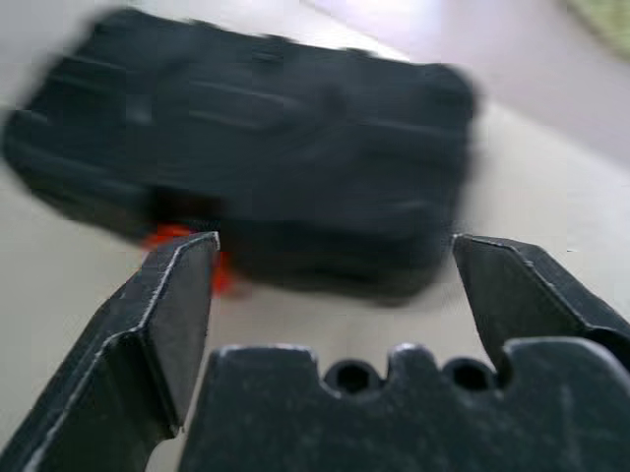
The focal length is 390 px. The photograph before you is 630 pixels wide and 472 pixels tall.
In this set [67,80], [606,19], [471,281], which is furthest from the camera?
[606,19]

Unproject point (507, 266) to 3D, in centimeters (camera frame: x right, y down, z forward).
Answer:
(4.0, 0.7, 7.8)

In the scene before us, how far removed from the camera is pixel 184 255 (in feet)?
0.255

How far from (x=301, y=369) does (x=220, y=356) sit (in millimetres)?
11

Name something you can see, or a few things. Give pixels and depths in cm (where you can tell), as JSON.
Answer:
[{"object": "latch", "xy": [178, 241], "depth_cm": 8.4}, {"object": "case", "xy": [257, 147]}]

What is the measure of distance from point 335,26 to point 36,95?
0.188m

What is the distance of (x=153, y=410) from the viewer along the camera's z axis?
2.55 inches

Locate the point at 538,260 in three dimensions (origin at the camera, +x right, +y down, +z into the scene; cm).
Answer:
(4.3, 0.5, 7.3)

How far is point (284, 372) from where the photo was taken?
0.176ft

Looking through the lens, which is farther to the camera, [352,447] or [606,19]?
[606,19]

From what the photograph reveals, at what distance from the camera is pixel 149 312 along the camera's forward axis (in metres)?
0.061

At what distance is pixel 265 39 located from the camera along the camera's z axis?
204 millimetres

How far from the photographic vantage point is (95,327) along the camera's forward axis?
2.33 inches

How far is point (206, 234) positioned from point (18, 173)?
5.25 inches

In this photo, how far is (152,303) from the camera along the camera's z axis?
63 mm

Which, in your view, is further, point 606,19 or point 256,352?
point 606,19

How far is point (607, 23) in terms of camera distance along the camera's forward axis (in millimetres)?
240

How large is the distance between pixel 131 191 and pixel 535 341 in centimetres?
14.6
